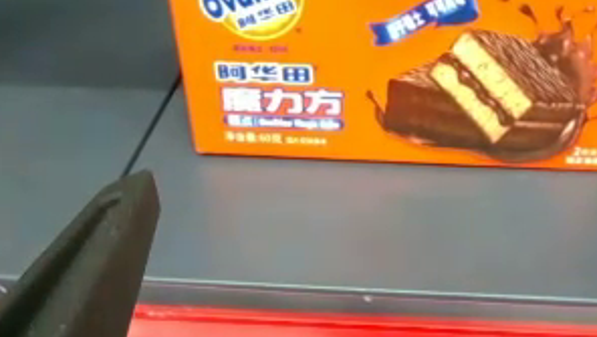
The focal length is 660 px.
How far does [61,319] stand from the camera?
0.292 feet

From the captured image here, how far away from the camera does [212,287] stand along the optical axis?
0.221m

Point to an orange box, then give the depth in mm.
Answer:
(416, 25), 233 mm

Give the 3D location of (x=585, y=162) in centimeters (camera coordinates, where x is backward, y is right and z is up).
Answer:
(-25.6, 11.6, 0.3)

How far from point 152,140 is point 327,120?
0.272 ft

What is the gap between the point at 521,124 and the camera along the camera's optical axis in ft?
0.816

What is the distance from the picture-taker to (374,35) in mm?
237

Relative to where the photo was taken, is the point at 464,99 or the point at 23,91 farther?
the point at 23,91

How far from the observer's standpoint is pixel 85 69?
353 mm

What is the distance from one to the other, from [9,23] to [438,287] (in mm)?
308

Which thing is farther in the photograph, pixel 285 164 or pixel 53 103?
pixel 53 103

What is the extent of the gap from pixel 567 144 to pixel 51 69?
255 millimetres

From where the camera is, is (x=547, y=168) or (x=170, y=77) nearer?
(x=547, y=168)

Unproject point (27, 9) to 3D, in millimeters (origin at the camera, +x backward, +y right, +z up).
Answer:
(-421, -159, 94)

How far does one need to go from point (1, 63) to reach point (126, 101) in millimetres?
85

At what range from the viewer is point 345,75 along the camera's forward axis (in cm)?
24.7

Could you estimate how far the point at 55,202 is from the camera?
0.869 ft

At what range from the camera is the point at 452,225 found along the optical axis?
9.34 inches
